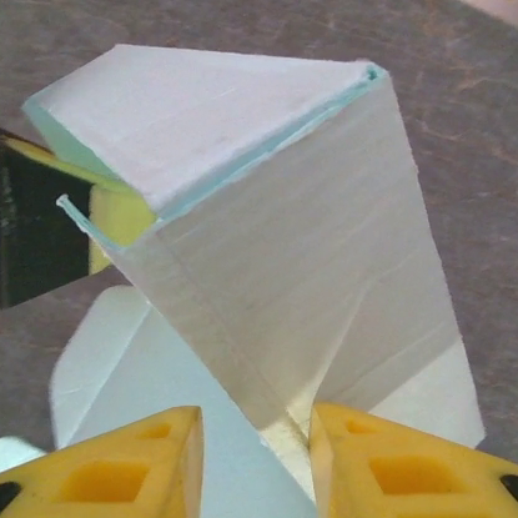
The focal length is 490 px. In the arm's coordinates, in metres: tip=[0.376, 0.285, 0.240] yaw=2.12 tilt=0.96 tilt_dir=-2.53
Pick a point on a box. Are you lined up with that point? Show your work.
Box: pixel (311, 235)
Spot straight below the gripper: (255, 426)
Offset right in the image: about 0.011 m
Offset up in the image: about 0.028 m
Image right, in the arm's axes = (cos(yaw), sin(yaw)) = (cos(2.12), sin(2.12)) = (-0.522, 0.853)
Image up, in the arm's axes = (-sin(yaw), cos(yaw)) = (-0.853, -0.522)
Move = offset right * image right + offset up * image up = 0.011 * (-0.522, 0.853) + 0.028 * (-0.853, -0.522) = (-0.030, -0.005) m
Goal = tip + move = (0.376, 0.285) + (-0.030, -0.005) = (0.346, 0.280) m
Distance to move = sqrt((-0.030)^2 + (-0.005)^2) = 0.030 m
Lined up (within 0.02 m)? 0.030 >= 0.02, so no
